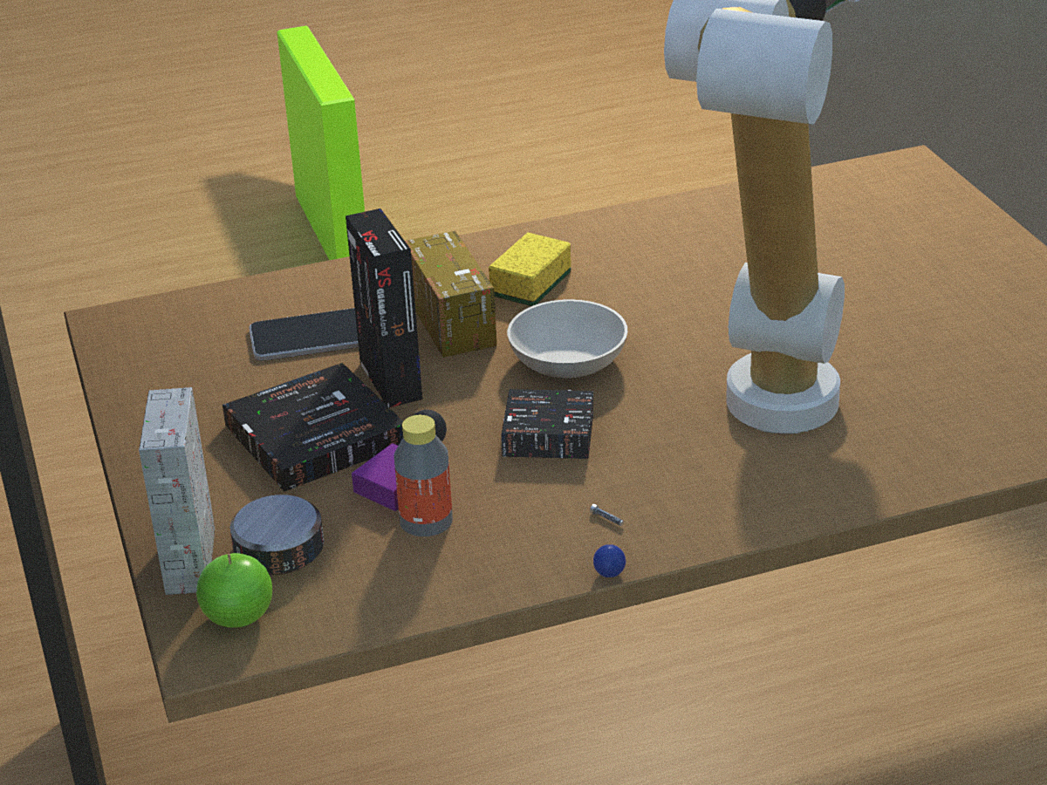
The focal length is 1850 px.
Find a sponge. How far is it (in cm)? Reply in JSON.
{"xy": [530, 269], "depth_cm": 208.9}
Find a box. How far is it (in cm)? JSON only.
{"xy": [177, 488], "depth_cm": 162.7}
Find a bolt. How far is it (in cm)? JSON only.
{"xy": [605, 515], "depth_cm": 176.0}
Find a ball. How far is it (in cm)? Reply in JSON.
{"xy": [609, 561], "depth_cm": 167.3}
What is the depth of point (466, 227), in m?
3.520
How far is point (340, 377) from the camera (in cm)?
193.7
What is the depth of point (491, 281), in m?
2.106
